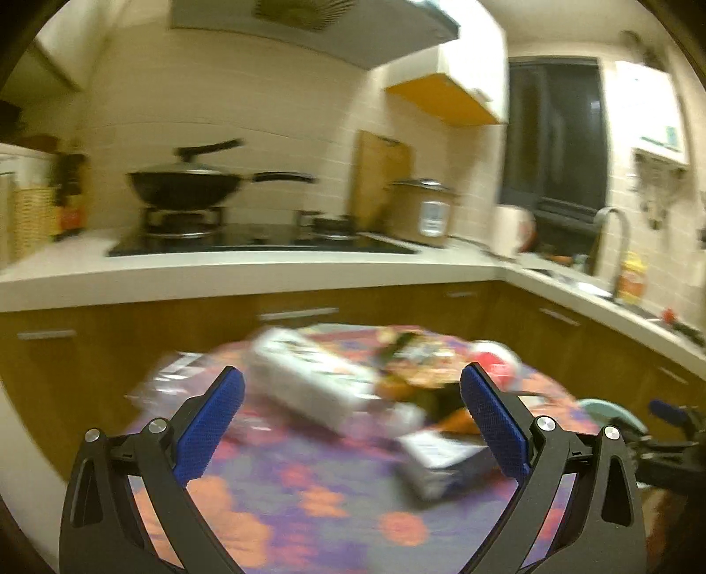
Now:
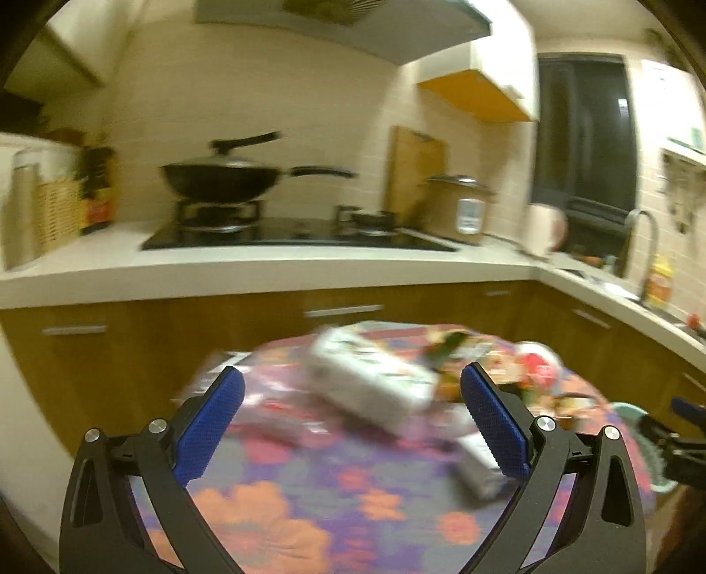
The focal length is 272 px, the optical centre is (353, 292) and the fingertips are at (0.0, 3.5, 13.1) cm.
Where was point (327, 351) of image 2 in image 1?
[267, 350]
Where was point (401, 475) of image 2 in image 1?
[344, 473]
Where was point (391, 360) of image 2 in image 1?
[332, 359]
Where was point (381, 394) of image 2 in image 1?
[319, 393]
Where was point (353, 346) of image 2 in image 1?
[294, 346]
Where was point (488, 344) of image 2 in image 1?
[437, 343]
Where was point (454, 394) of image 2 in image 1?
[400, 394]
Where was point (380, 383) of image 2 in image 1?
[318, 382]
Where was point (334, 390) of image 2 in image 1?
[277, 389]
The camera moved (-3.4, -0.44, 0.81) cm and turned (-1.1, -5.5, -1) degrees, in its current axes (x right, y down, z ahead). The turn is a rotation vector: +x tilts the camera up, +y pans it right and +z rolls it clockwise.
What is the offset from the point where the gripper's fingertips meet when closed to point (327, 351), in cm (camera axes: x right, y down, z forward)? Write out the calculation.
Match in image 1: (267, 350)
Lens distortion: too large to triangulate
Depth by eye ≈ 24.7 cm
Right of the camera = (x - centre x) × depth / focal length = (327 - 353) × 24.7 / 272 = -2.4 cm
Down from the camera = (y - centre y) × depth / focal length = (351 - 292) × 24.7 / 272 = 5.4 cm
From the fingertips = (right, down, depth) - fingertips = (-2.4, 5.4, 24.7) - (0.0, 3.5, 13.1) = (-2.4, 1.9, 11.6) cm
If I closed now, would that point be between the fingertips? no
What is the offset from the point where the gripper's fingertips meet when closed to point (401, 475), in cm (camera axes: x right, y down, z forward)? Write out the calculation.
Match in image 1: (344, 473)
Lens distortion: too large to triangulate
Depth by eye ≈ 19.9 cm
Right of the camera ≈ 4.3 cm
Down from the camera ≈ 16.3 cm
From the fingertips = (right, down, depth) - fingertips = (4.3, 16.3, 19.9) - (0.0, 3.5, 13.1) = (4.3, 12.8, 6.8) cm
If I closed now, would that point be between the fingertips? no
